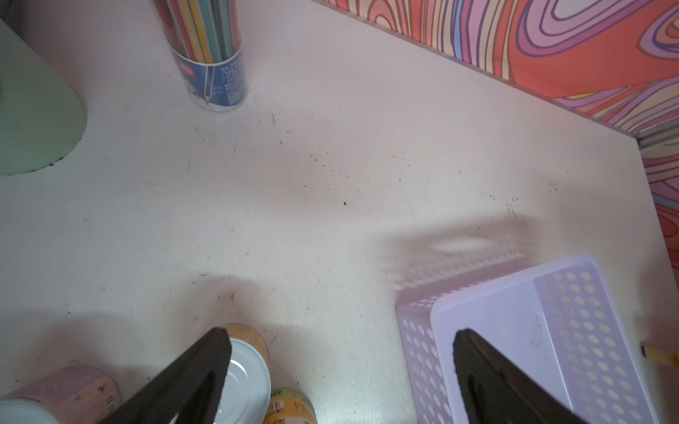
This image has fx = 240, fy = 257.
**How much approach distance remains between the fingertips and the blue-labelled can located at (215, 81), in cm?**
19.9 centimetres more.

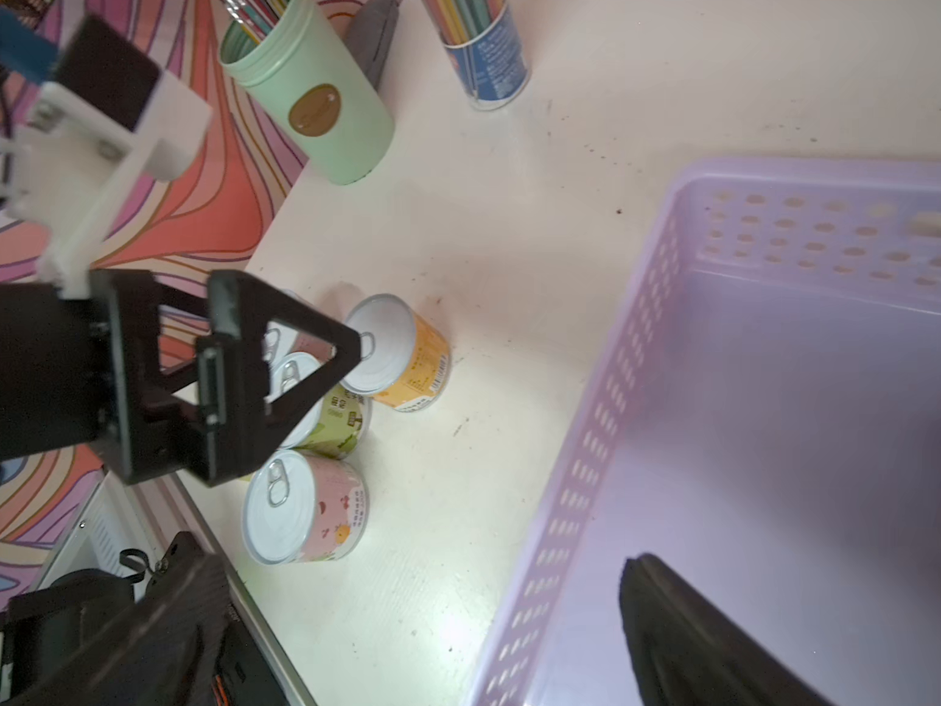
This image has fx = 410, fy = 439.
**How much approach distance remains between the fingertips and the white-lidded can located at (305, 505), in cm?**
14.9 centimetres more.

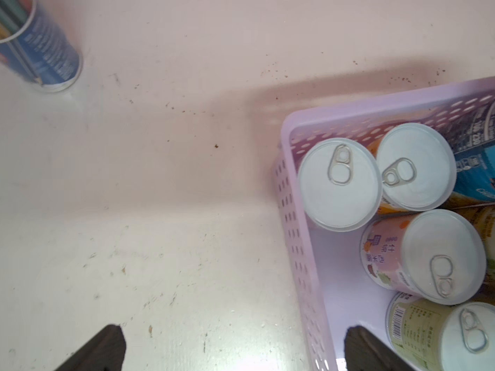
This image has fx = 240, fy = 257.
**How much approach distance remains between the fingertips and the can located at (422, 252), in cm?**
10.1 centimetres more.

